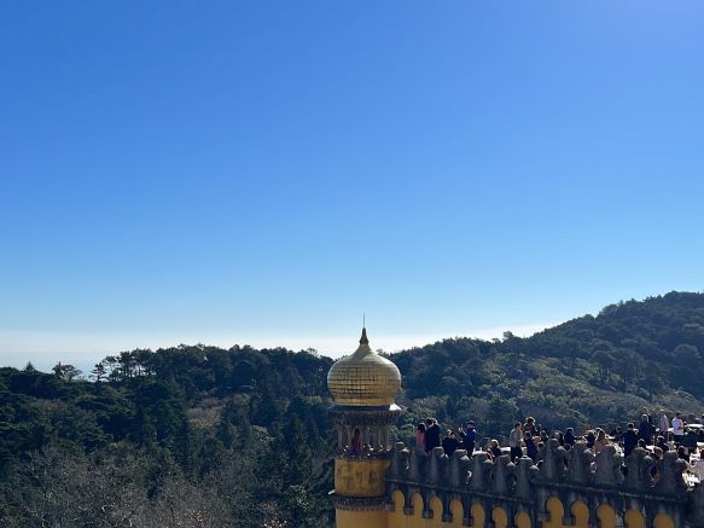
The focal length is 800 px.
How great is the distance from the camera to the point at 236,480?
51.0m

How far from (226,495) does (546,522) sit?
35291 millimetres

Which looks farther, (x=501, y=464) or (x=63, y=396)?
(x=63, y=396)

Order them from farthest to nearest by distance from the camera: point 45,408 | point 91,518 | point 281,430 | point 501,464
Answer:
point 45,408 > point 281,430 > point 91,518 > point 501,464

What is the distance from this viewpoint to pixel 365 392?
18.9m

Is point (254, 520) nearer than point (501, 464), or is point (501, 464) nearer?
point (501, 464)

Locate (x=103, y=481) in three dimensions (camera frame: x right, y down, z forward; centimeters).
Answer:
(-1237, 1084, 4005)

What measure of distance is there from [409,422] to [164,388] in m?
23.9

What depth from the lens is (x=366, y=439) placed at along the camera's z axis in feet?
62.8

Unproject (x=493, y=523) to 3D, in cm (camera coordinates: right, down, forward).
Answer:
(292, 537, 1636)

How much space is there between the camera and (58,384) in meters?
80.2

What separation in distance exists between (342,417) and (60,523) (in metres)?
25.0

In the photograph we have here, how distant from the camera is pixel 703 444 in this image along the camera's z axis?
18128 mm

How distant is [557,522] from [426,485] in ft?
12.0

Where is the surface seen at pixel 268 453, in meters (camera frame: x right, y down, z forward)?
(-5.55, 12.69, 53.44)

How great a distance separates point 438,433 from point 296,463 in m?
32.3

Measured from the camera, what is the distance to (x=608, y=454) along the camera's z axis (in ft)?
45.9

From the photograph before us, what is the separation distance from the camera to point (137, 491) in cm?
4140

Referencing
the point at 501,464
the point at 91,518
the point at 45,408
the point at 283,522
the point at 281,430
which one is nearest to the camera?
the point at 501,464

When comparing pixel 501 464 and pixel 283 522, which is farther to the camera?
pixel 283 522

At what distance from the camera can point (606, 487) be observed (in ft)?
45.8

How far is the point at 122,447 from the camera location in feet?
192

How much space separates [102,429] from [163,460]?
1544 centimetres
